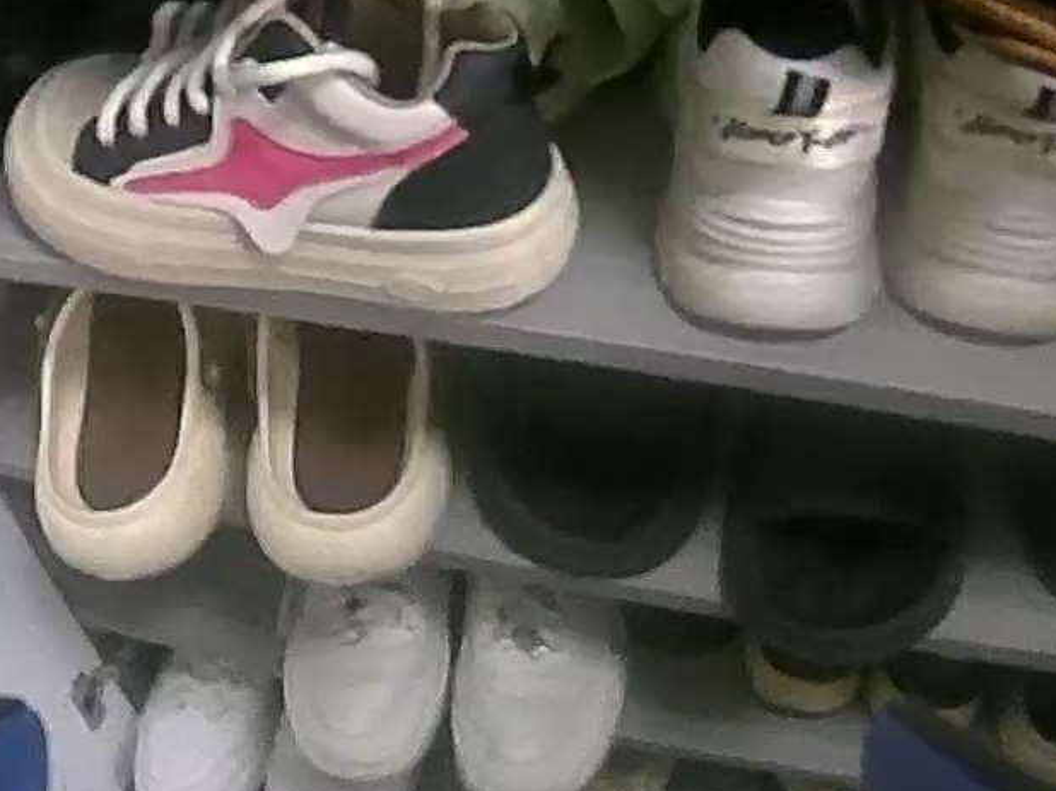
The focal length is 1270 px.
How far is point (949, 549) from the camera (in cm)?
58.0
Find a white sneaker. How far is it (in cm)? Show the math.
Pixel: (368, 651)
Opposite edges: (284, 677), (448, 677)
Apparent size = 448 - 284 = 164 px
Real size ~ 10.1 cm
Depth = focal length * real size / apparent size = 1270 * 10.1 / 164 = 78.2 cm
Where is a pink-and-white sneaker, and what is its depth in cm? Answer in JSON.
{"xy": [320, 134], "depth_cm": 44.4}
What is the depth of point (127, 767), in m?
0.93
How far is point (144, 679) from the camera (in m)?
0.95
